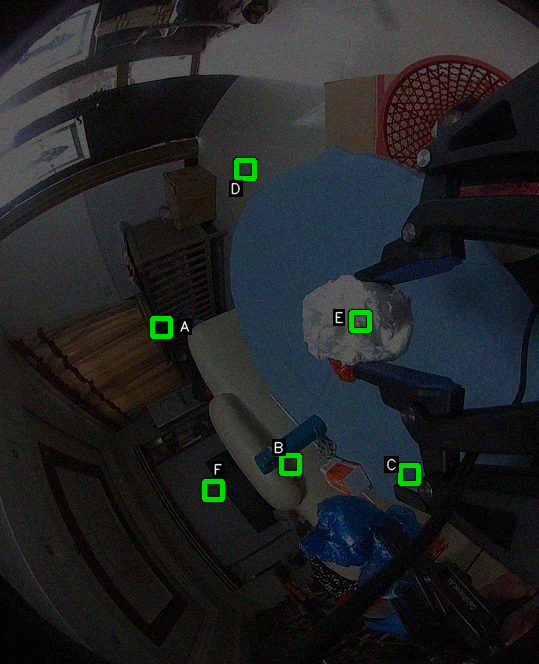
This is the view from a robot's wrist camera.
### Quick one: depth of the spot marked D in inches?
approx. 58.8 inches

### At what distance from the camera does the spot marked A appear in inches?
approx. 95.3 inches

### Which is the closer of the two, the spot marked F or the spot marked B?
the spot marked B

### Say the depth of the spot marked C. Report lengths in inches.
approx. 18.6 inches

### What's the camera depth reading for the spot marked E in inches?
approx. 4.2 inches

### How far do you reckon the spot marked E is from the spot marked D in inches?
approx. 71.3 inches

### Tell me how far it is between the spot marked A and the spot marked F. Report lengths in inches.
approx. 123.3 inches

